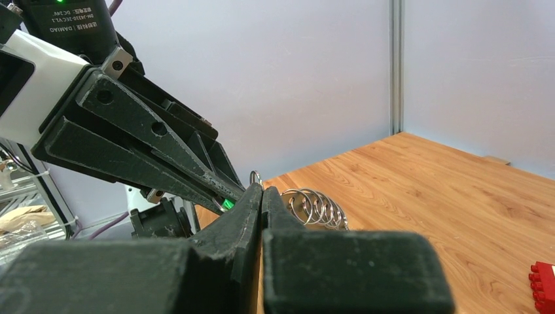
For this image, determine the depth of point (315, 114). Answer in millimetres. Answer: 858 mm
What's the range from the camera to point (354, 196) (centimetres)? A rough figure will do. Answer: 65 cm
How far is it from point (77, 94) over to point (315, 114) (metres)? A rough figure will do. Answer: 0.75 m
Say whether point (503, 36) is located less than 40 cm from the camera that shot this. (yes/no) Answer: no
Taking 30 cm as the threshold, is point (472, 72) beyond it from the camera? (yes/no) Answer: yes
